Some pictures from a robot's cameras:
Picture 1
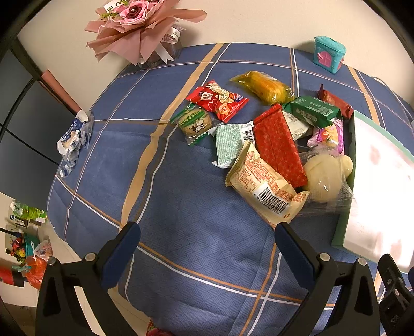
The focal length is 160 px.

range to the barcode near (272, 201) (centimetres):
14.9
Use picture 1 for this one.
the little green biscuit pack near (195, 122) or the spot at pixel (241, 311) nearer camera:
spot at pixel (241, 311)
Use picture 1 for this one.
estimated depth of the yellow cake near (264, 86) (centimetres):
21.8
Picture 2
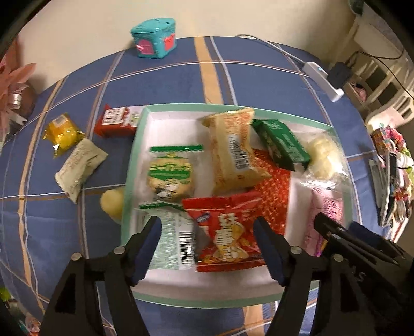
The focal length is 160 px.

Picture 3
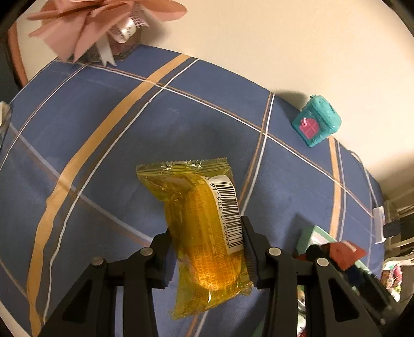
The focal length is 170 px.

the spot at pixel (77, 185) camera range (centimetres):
16.7
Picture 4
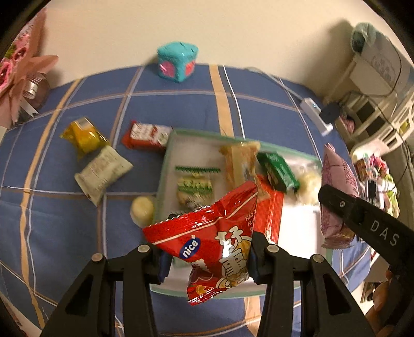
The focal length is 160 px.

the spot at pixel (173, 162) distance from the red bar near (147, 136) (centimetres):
5.9
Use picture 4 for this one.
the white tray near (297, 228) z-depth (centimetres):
23.1
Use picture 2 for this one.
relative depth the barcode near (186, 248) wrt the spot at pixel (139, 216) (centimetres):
-2.6
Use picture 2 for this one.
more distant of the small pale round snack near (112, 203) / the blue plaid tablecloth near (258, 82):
blue plaid tablecloth
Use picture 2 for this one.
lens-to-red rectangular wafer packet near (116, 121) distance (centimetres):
18.3
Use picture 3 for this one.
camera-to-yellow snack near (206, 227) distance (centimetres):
8.8
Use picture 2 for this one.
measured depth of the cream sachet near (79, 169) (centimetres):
16.8
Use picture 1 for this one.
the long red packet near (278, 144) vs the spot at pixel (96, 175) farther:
spot at pixel (96, 175)
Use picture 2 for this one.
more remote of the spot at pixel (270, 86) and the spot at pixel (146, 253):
spot at pixel (270, 86)
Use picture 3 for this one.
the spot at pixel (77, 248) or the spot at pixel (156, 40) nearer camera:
spot at pixel (77, 248)
